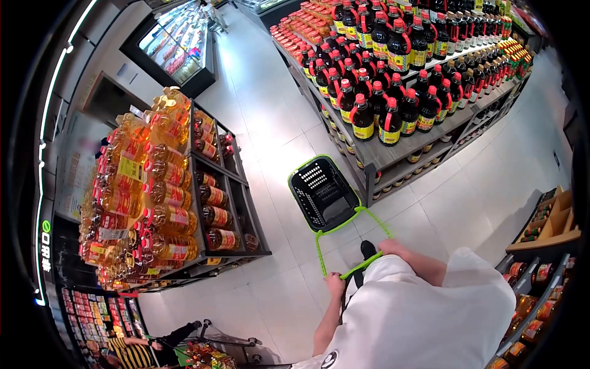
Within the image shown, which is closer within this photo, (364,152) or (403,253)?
(403,253)

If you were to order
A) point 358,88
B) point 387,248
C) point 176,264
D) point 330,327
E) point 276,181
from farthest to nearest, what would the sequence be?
point 276,181, point 176,264, point 358,88, point 387,248, point 330,327

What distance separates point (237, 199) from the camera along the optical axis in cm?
186.3

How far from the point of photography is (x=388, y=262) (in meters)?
0.508

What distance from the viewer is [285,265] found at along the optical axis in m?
1.609

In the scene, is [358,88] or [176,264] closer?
[358,88]

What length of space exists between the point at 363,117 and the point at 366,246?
108.7cm

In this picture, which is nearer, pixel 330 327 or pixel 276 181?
pixel 330 327

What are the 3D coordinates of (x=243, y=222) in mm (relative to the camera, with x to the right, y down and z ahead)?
(-517, 374, 1646)

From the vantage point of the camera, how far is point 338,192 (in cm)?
161.9

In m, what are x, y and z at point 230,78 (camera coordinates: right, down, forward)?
(-1.488, -2.202, 3.399)

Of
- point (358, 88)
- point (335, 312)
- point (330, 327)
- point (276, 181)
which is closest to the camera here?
point (330, 327)

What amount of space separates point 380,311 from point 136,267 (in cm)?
142.5

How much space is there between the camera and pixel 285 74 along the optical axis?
2599mm

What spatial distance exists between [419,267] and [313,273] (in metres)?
1.246

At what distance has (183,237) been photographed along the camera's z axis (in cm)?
93.3

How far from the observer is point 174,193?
975mm

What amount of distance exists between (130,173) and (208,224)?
67.7cm

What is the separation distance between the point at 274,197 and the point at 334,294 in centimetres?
136.5

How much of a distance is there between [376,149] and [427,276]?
0.587m

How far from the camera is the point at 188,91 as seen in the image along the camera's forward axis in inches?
117.91

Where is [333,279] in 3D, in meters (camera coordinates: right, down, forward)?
(0.141, 0.413, 0.711)

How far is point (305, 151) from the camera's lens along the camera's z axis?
1.972 meters
